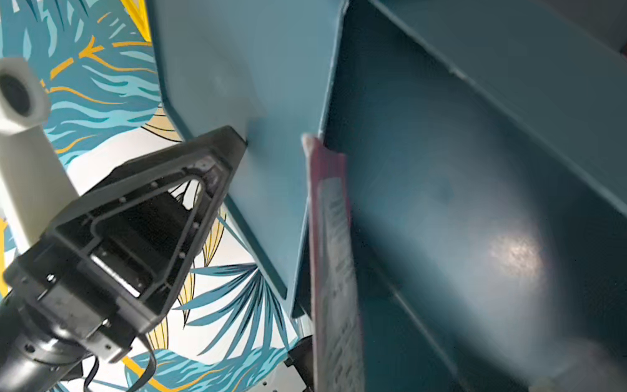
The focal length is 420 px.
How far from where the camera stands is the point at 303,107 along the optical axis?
158mm

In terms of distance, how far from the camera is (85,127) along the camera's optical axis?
0.640 meters

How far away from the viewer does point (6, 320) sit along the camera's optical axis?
23.1cm

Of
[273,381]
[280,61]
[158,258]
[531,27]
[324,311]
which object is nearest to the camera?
[324,311]

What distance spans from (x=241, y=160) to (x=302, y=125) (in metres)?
0.087

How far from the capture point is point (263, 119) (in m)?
0.194

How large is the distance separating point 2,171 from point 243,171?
11.6cm

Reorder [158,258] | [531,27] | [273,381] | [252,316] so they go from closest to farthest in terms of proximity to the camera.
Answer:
[531,27] < [158,258] < [273,381] < [252,316]

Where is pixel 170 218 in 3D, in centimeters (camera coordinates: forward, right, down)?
(22.8, -7.7, 1.2)

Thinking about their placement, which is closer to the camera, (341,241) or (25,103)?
(341,241)

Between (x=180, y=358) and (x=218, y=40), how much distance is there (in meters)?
0.733

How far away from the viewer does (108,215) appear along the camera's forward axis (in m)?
0.195

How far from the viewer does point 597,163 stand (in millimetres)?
90

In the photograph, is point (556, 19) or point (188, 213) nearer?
point (556, 19)

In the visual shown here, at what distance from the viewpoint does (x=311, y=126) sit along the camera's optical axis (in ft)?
0.515

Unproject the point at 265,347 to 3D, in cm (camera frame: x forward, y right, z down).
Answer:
(91.2, -10.6, 31.5)

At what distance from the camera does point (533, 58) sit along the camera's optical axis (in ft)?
0.377

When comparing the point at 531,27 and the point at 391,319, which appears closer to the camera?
the point at 531,27

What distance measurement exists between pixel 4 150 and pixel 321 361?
0.650 ft

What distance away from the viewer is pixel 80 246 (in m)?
0.193

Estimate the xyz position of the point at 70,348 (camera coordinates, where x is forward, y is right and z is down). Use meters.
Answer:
(0.233, -0.137, 0.081)

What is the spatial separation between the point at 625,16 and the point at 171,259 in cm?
26.7

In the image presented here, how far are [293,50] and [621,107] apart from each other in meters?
0.098
